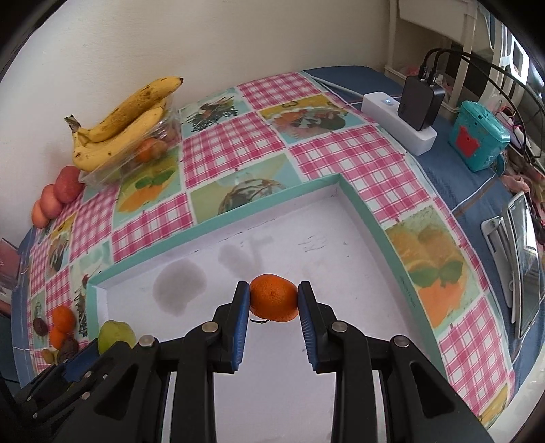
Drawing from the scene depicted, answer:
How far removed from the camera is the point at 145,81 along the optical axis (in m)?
0.257

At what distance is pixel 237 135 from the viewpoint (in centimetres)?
25.2

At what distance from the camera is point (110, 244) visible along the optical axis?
0.690ft

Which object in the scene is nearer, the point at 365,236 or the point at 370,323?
the point at 370,323

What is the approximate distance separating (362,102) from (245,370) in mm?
354

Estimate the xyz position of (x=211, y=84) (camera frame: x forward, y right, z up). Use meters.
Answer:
(0.319, -0.118, 0.292)

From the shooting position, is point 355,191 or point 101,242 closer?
point 355,191

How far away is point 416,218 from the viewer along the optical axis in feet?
0.568

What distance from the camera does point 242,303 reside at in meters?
0.093

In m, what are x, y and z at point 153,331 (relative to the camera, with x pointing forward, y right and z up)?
(0.161, -0.112, -0.092)

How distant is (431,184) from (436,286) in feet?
0.387

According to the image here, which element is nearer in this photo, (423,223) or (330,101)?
(423,223)

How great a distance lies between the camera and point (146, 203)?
0.223 m

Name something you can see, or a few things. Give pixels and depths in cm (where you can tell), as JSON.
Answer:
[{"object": "orange mandarin", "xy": [274, 302], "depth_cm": 11.2}, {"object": "teal box", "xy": [479, 136]}, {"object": "charger", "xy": [405, 116], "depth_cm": 19.3}, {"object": "tablet", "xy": [521, 266]}]

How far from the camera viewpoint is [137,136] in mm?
222

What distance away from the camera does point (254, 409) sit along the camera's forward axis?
0.122m

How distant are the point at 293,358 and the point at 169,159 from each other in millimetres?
282

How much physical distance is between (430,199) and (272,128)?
0.686 ft
